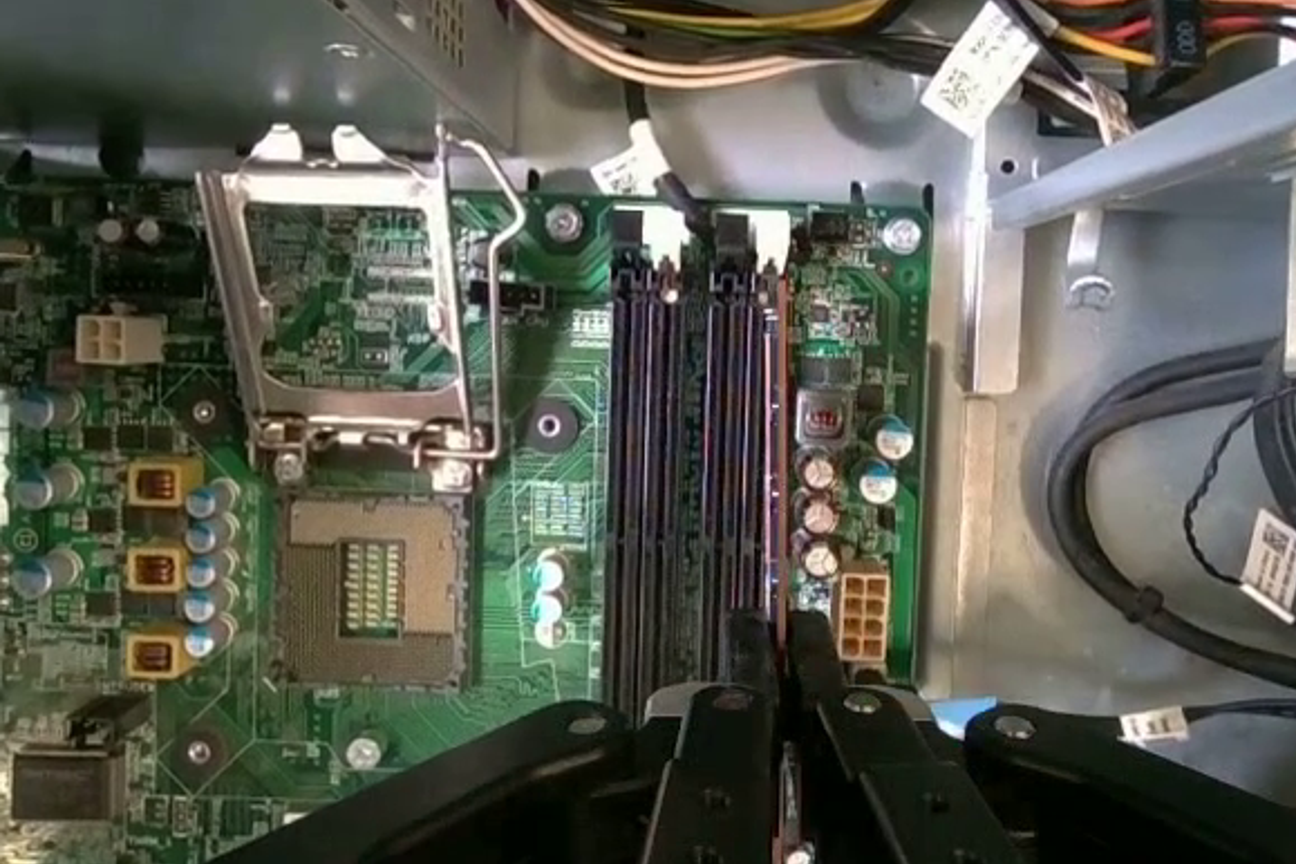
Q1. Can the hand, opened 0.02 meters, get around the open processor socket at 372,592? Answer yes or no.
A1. no

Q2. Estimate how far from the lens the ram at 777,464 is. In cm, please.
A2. 17.7

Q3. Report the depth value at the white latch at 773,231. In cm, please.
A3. 17.2

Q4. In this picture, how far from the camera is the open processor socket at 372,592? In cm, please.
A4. 19.0

